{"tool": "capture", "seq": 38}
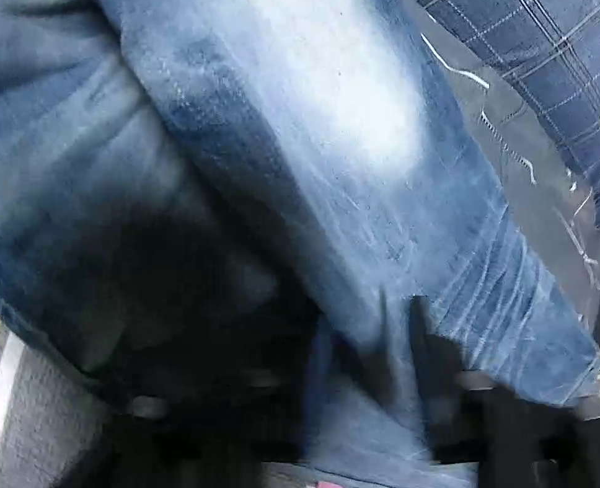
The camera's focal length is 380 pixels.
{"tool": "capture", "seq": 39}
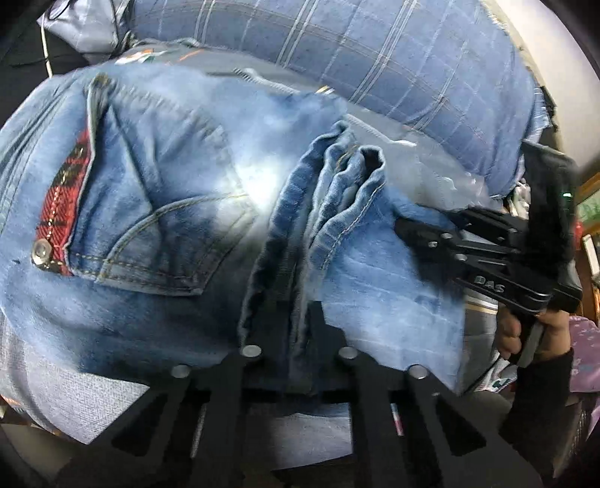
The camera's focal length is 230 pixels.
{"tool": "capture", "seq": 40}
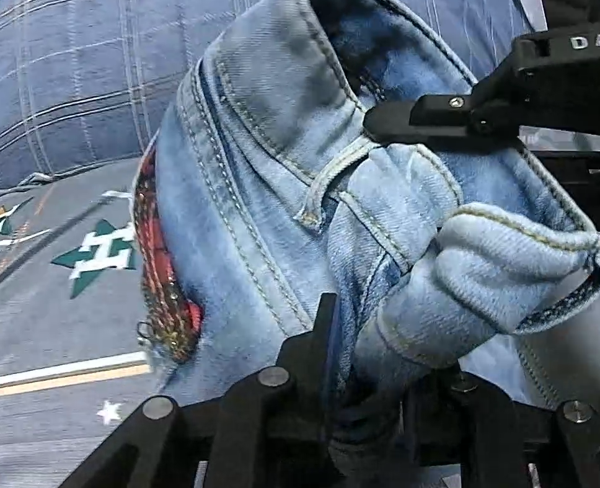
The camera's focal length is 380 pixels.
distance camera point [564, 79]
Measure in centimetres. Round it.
Roughly 8cm.
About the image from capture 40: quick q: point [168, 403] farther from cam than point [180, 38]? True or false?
False.
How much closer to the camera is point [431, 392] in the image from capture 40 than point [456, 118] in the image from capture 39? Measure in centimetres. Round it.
29cm.
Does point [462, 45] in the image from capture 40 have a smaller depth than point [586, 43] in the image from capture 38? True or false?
False.
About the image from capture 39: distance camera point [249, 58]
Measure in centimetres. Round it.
Roughly 29cm.
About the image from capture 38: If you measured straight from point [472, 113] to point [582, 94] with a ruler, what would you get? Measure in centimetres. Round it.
Roughly 26cm.
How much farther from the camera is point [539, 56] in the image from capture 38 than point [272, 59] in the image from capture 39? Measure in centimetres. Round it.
9cm.
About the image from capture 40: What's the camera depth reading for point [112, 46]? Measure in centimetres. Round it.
Roughly 39cm.
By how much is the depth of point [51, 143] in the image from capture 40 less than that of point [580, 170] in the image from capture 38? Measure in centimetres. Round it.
10cm.
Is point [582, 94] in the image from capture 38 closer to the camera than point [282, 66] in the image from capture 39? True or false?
False.
